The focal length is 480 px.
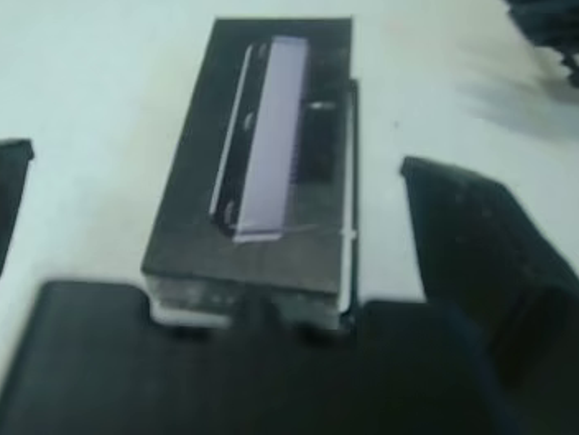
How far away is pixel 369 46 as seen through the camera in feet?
0.909

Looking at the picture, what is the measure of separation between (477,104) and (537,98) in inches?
1.98

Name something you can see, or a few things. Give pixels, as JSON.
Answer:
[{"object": "lid", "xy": [268, 117]}]

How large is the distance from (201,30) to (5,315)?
6.33 inches

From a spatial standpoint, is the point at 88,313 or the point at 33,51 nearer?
the point at 88,313

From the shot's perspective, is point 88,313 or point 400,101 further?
point 400,101

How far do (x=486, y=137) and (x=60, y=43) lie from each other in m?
0.218

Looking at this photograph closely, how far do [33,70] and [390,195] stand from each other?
0.164m

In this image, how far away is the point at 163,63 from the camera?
0.215m

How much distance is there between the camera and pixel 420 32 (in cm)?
30.3

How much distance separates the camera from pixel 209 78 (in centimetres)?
18.9

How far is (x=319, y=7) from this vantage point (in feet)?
0.919

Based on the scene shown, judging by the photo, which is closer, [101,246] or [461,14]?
[101,246]

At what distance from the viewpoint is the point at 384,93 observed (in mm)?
262

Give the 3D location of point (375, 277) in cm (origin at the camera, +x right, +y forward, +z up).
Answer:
(3.4, 20.3, -2.4)

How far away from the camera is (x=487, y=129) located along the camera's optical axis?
0.277 metres

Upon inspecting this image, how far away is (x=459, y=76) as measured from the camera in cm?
29.3

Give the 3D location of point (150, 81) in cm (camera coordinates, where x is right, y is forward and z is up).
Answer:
(-6.1, 20.7, 6.0)
